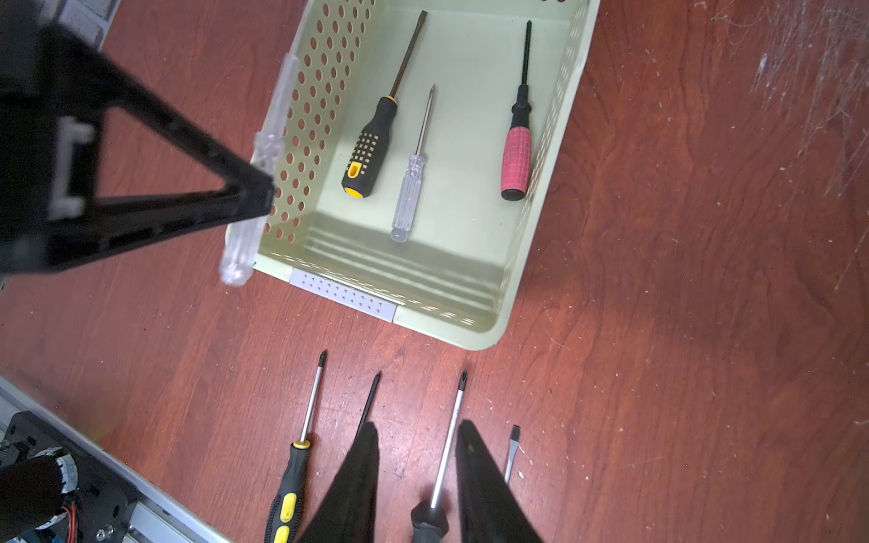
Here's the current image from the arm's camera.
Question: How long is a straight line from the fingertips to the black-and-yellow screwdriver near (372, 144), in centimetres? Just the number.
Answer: 24.5

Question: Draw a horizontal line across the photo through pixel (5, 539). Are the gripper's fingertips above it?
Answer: yes

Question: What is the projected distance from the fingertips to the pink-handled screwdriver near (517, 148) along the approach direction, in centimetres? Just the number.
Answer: 20.4

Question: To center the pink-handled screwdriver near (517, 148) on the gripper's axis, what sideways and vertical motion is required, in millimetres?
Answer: right by 74, up by 59

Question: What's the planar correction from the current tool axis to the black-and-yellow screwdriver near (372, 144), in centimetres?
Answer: left by 5.0, up by 5.9

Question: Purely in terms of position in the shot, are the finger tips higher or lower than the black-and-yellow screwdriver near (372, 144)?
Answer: lower

